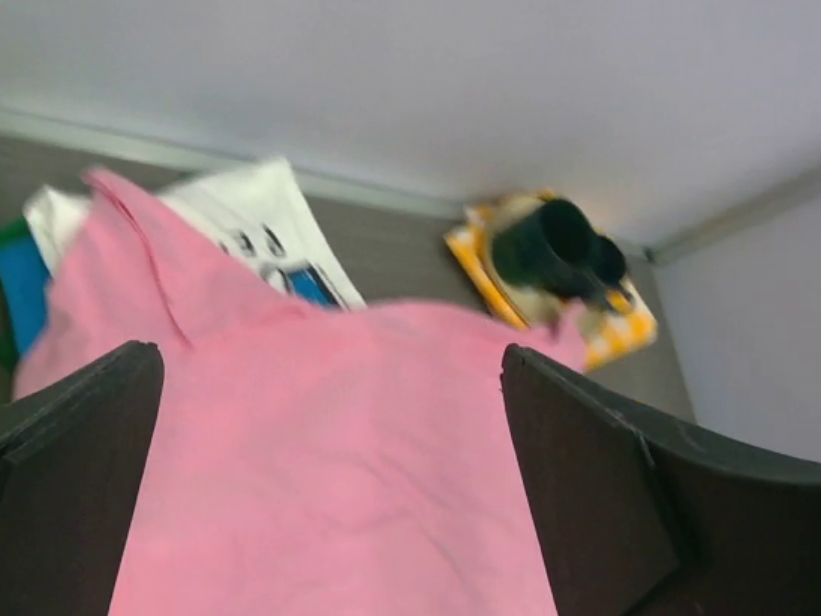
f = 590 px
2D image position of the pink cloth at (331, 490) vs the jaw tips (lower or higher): lower
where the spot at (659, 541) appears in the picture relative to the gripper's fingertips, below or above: below
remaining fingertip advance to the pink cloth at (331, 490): 11.0 cm
